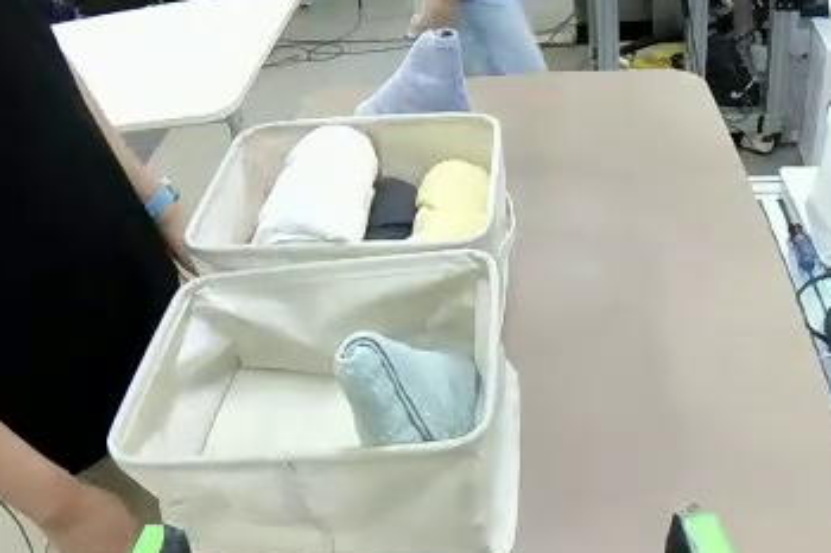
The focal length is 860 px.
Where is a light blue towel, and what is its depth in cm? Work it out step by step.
Position in the image: (414, 395)
Edge pixels: (407, 345), (407, 442)
Size in pixels = 442 - 345 = 97 px
Real size: about 6.4 cm
Distance = focal length * real size / size in pixels = 860 * 6.4 / 97 = 56.7 cm
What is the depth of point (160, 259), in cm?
93.9
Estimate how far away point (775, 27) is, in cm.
228.1
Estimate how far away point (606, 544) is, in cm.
62.1
